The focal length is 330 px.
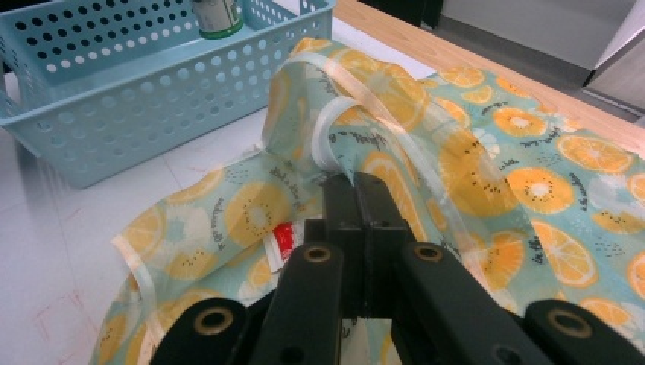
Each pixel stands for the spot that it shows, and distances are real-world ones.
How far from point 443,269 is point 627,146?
36.7 cm

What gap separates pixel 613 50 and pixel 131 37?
1760 mm

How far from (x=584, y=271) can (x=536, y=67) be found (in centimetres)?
162.7

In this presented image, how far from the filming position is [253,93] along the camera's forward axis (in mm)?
330

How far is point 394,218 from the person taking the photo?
0.09 metres

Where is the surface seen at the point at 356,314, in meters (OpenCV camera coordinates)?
(0.009, 0.033, 0.083)

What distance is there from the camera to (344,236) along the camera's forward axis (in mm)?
83

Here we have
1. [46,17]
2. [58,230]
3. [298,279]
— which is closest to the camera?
[298,279]

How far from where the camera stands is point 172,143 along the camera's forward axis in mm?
309

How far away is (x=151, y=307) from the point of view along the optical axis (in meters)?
0.20

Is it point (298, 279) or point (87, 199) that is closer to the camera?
point (298, 279)

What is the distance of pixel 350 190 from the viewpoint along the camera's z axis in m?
0.12

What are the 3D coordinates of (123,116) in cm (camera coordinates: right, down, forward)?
(-15.9, -5.3, 26.4)

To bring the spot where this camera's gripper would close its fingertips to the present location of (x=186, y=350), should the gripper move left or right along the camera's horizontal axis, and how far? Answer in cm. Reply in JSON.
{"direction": "left", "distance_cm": 3.1}

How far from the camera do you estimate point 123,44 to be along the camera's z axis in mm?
410

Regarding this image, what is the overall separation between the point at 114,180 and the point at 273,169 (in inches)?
6.50

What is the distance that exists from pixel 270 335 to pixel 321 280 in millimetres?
16

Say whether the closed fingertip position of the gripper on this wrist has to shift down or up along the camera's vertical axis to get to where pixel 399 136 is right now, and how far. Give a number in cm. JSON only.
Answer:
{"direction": "up", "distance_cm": 2.9}

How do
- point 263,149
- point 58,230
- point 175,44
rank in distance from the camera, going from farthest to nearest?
1. point 175,44
2. point 58,230
3. point 263,149

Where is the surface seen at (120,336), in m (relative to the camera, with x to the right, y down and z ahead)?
(-0.124, 0.096, 0.202)

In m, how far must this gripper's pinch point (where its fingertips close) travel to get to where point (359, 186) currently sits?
0.007

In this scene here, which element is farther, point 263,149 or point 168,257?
point 263,149

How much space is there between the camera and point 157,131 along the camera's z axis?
0.29m

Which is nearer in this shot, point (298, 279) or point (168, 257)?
point (298, 279)

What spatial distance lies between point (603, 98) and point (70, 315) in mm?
1784

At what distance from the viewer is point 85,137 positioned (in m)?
0.26

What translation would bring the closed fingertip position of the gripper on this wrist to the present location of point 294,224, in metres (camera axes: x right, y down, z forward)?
(-0.028, 0.023, 0.123)
